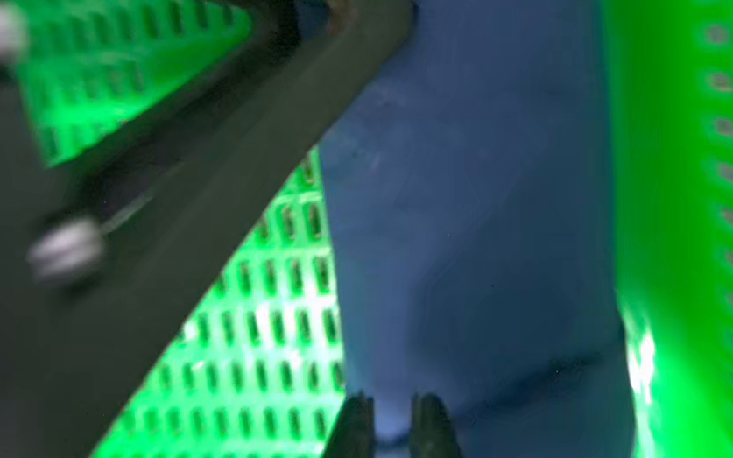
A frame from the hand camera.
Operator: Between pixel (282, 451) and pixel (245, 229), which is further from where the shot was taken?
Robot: Pixel (282, 451).
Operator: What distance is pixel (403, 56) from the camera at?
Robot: Around 4.0 inches.
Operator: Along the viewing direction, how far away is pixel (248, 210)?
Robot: Around 3.2 inches.
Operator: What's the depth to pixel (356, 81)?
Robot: Around 3.6 inches.
